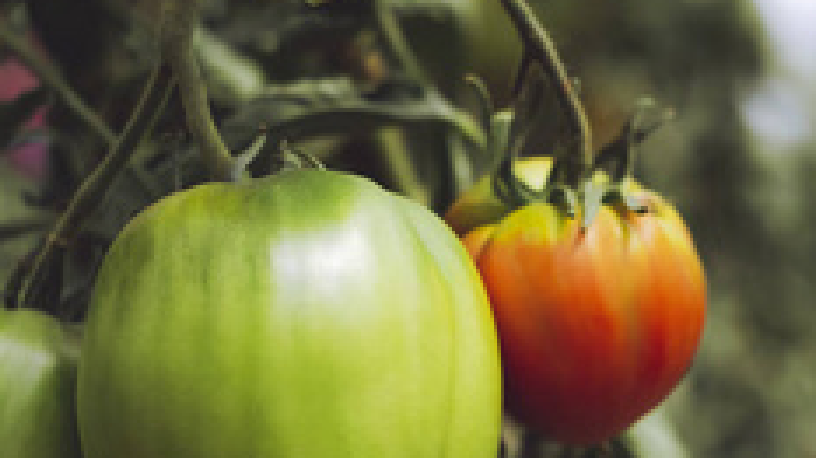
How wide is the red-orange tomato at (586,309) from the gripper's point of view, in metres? roughly 0.053 metres
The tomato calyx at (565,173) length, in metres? roughly 0.046 metres
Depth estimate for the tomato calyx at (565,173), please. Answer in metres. roughly 0.470 metres
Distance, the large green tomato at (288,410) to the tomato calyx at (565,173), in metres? roughly 0.103 metres
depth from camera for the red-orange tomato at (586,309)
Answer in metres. roughly 0.443 metres
